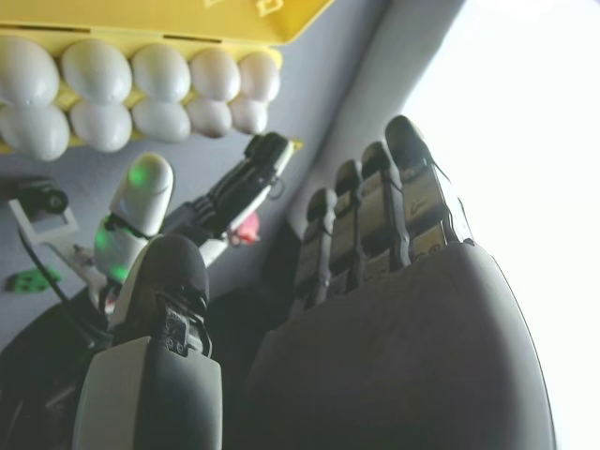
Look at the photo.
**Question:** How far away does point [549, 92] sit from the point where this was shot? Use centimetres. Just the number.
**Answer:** 27.4

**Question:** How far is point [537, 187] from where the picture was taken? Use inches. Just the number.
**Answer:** 12.7

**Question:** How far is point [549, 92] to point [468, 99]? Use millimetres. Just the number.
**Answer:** 73

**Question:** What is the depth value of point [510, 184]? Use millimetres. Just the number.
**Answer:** 339

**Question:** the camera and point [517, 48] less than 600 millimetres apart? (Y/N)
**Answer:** Y.

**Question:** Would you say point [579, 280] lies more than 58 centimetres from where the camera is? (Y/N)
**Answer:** N.

